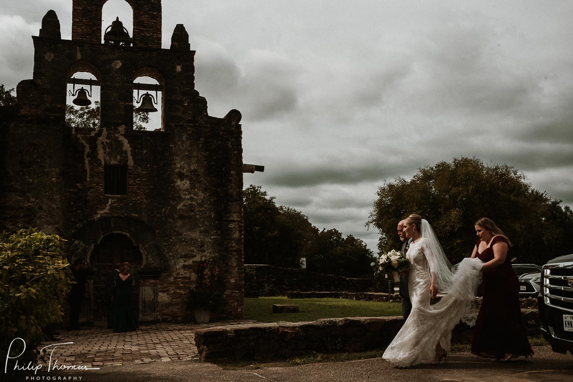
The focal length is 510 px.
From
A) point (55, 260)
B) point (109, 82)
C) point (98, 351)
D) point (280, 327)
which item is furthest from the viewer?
point (109, 82)

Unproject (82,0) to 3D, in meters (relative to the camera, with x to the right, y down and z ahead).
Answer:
(-6.20, -5.81, 15.41)

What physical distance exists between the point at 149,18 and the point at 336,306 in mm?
11987

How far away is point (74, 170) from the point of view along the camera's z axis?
1492 centimetres

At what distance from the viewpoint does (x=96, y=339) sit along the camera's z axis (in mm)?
11633

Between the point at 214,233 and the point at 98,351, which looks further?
the point at 214,233

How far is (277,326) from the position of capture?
786 cm

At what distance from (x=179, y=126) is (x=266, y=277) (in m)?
14.7

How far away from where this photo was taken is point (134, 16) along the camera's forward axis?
16.0 metres

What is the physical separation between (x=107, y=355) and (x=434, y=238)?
5849mm

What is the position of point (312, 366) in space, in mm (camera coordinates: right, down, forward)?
(366, 2458, 7086)

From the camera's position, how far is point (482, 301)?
723 centimetres

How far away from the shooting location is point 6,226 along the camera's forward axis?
14.4m

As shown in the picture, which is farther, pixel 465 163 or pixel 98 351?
pixel 465 163

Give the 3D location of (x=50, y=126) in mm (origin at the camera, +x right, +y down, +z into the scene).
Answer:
(-6915, -1890, 14859)

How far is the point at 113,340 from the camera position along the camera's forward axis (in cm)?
1124

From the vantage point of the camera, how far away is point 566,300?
21.0 ft

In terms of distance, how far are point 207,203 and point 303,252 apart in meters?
37.8

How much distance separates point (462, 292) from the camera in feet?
23.6

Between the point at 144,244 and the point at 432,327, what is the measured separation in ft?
33.6

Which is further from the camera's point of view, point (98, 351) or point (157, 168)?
point (157, 168)

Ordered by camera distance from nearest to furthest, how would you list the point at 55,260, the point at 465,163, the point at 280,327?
the point at 55,260 < the point at 280,327 < the point at 465,163

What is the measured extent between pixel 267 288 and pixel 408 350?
2212 centimetres
